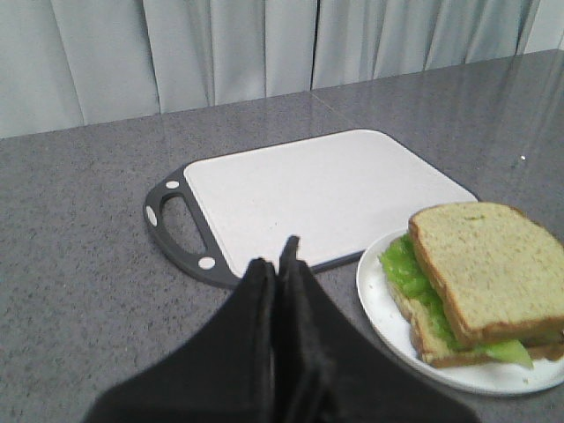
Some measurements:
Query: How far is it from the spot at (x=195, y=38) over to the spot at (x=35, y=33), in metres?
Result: approximately 0.215 m
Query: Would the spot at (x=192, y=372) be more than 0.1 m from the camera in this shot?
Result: no
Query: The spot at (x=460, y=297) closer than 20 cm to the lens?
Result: no
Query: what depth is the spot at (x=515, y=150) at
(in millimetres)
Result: approximately 620 mm
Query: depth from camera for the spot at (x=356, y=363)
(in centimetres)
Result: approximately 7.0 cm
